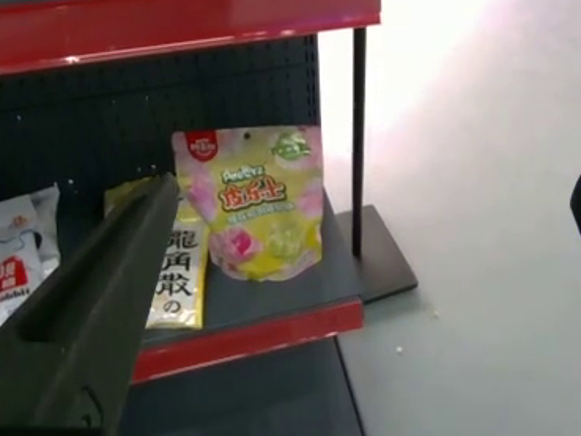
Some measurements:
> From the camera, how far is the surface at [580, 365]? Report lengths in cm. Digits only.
114.6
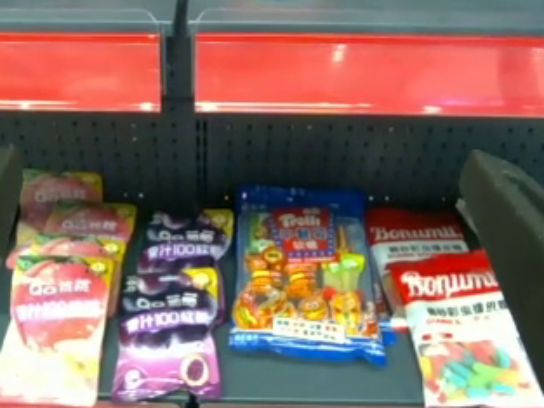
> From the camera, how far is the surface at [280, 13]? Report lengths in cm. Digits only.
29.3
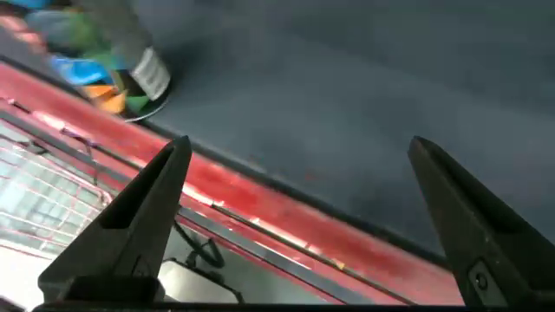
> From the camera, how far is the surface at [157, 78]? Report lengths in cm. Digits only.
22.1
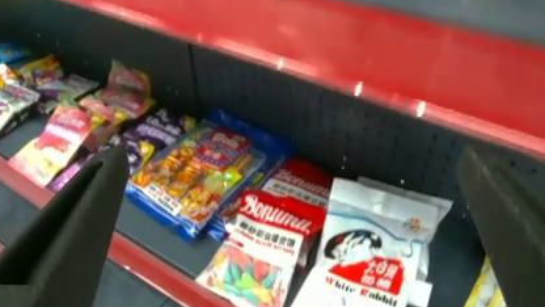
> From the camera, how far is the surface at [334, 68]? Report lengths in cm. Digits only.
21.8
